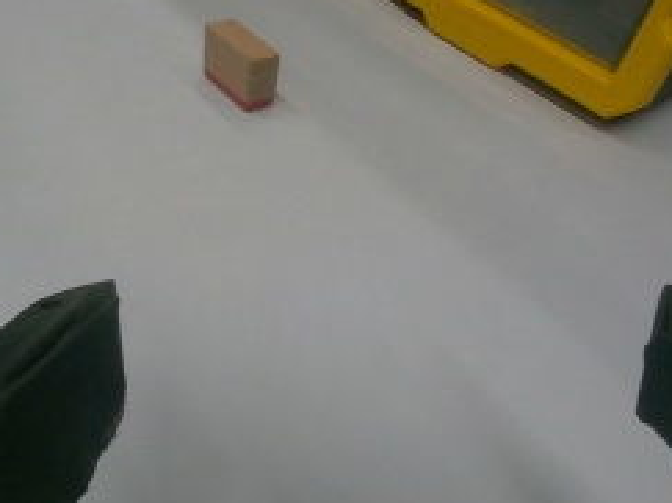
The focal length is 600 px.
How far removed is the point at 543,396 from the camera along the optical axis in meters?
0.178

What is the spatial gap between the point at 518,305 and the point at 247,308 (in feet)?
0.299

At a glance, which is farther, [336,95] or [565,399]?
[336,95]

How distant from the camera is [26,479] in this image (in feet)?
0.210

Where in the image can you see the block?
(241, 62)

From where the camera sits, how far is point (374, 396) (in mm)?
167

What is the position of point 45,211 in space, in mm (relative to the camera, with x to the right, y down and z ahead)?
(-96, -13, 196)

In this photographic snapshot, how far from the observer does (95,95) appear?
0.249 metres

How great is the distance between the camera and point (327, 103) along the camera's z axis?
0.908ft

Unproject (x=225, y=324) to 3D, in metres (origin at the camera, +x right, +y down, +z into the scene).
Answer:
(-0.033, 0.022, 0.175)

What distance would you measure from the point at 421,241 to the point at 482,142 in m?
0.082

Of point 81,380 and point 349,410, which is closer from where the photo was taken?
point 81,380

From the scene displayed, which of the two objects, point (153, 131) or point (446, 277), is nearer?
point (446, 277)

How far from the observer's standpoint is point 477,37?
33.4 cm

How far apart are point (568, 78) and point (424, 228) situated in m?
0.137

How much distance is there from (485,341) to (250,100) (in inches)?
5.52

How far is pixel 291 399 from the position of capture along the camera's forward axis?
0.161 m

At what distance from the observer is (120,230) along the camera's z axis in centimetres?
19.6
